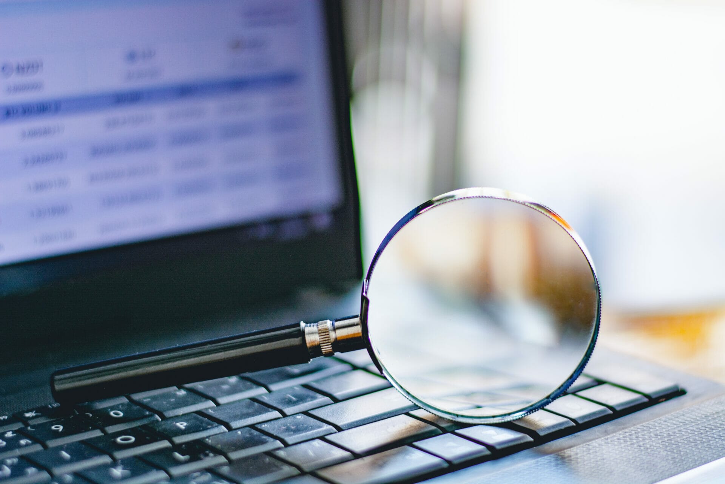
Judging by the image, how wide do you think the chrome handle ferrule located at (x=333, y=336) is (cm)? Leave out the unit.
1.0
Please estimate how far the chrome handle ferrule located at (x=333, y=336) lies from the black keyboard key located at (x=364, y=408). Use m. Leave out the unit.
0.023
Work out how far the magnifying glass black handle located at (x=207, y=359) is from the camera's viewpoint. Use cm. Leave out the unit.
31.4
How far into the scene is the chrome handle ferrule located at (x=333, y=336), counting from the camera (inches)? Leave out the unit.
12.5
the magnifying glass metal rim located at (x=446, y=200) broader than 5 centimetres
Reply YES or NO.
YES
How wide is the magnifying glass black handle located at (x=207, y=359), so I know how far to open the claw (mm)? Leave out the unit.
11
